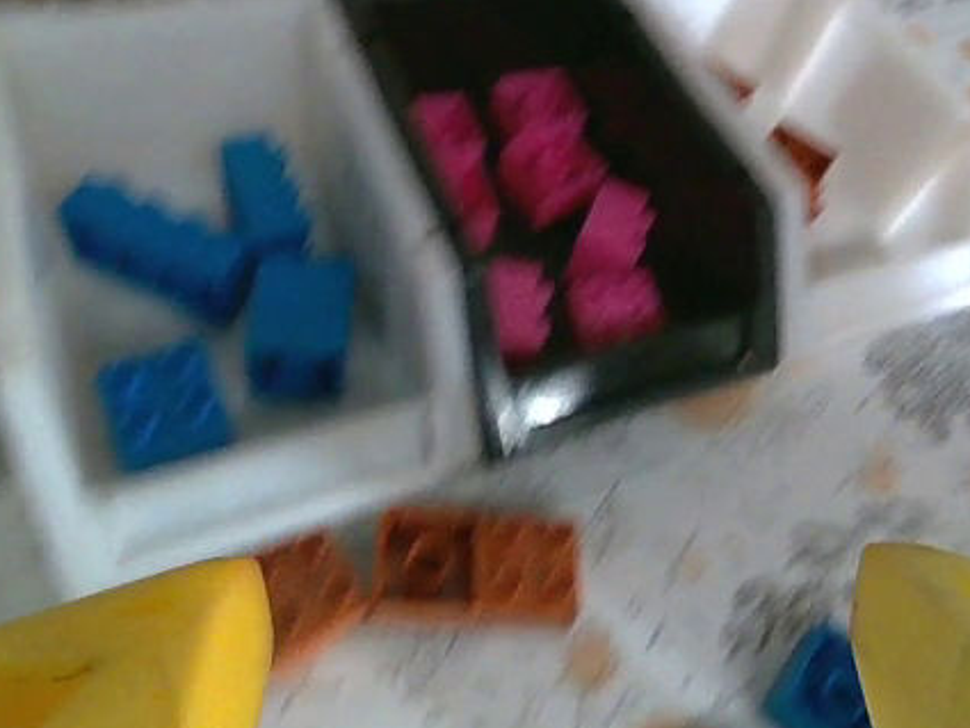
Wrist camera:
Q1. Which side of the blue brick @ (158, 395) do I nudge, right or left, so it ends up closer to the middle of the image?
A1. left

Q2. Project the centers of the blue lego @ (167, 252) and the magenta brick @ (615, 309) onto the image's horizontal axis. Which end of the resulting interval, left or right, comes from the magenta brick @ (615, 309)?
A2. right

